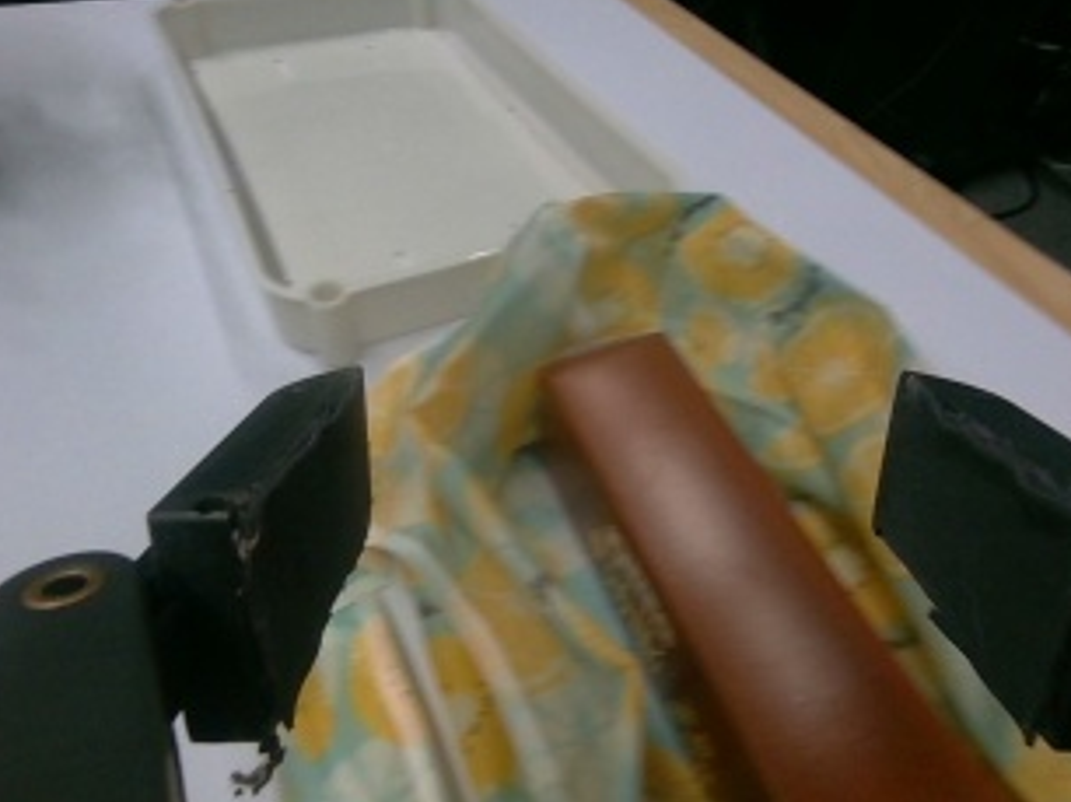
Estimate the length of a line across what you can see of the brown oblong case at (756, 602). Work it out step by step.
True size ≈ 6.2 cm
Edges: (654, 681), (818, 556)
Size in pixels = sqrt((818 - 654)^2 + (681 - 556)^2) = 206 px
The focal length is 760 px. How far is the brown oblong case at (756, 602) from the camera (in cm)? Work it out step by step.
Distance = focal length * true size / size in pixels = 760 * 6.2 / 206 = 22.9 cm
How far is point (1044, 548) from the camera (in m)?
0.07
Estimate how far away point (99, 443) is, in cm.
29.1
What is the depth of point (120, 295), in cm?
34.8
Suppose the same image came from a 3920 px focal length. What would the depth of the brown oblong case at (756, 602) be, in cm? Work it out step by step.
Distance = focal length * true size / size in pixels = 3920 * 6.2 / 206 = 118.0 cm
